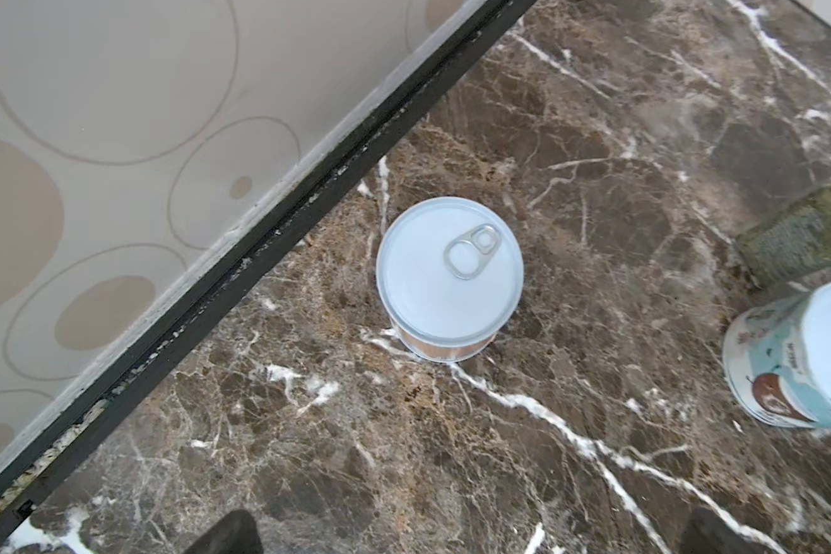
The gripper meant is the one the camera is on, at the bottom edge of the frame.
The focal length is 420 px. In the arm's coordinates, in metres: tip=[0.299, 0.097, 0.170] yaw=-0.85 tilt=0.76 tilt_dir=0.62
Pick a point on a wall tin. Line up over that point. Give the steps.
Wall tin: pixel (451, 271)
Going straight down, the gripper lands at: (437, 474)
Error right in the picture ≈ 0.004 m
Error up in the picture ≈ 0.095 m
Picture right, in the arm's axes = (cos(yaw), sin(yaw)) = (cos(-0.85), sin(-0.85)) = (0.660, -0.751)
Picture up, in the arm's axes = (-sin(yaw), cos(yaw)) = (0.751, 0.660)
Move = error right × picture right + error up × picture up = 0.004 × (0.660, -0.751) + 0.095 × (0.751, 0.660) = (0.074, 0.060) m
Target = tip + move = (0.299, 0.097) + (0.074, 0.060) = (0.373, 0.157) m
Length of the move = √(0.074² + 0.060²) = 0.095 m
Lined up to begin with (within 0.02 m)? 0.095 ≥ 0.02, so no
